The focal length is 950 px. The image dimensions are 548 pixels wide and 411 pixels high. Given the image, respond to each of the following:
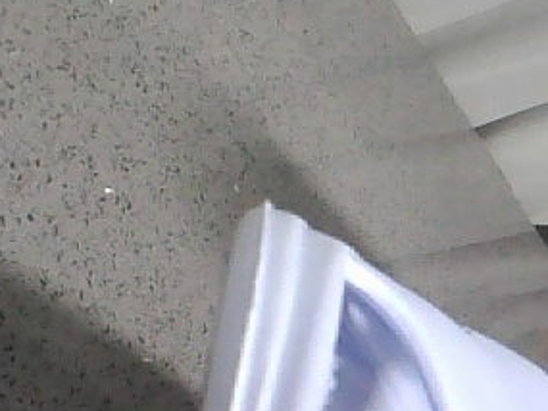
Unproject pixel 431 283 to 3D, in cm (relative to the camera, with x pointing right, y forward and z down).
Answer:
(10.3, 62.5, 5.1)

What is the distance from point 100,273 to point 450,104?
1.606ft

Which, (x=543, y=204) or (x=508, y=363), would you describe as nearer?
(x=508, y=363)

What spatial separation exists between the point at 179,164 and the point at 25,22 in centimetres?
9.1

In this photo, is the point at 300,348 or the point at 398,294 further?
the point at 398,294

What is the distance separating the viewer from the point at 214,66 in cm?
42.5

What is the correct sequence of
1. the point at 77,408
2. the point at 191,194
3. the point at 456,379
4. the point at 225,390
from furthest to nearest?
the point at 191,194
the point at 77,408
the point at 456,379
the point at 225,390

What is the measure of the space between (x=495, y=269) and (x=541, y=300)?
0.142 m

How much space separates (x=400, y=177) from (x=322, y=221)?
13.8 cm

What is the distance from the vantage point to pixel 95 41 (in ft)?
1.141

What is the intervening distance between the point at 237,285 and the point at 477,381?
1.74 inches

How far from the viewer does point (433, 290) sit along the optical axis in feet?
2.050

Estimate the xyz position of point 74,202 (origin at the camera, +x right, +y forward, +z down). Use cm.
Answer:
(-6.7, 31.7, -0.1)

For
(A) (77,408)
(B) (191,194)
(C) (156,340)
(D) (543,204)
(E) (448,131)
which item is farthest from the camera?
(D) (543,204)

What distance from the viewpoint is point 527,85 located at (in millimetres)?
761

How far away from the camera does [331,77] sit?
54.5cm

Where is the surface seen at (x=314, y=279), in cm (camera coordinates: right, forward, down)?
(0.4, 10.3, 0.8)

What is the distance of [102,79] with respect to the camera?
1.140 ft

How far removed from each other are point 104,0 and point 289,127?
14.5 centimetres

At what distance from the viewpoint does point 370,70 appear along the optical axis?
23.90 inches

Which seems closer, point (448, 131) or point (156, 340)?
point (156, 340)

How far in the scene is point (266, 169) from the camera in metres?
0.448

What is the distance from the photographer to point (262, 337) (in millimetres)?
96
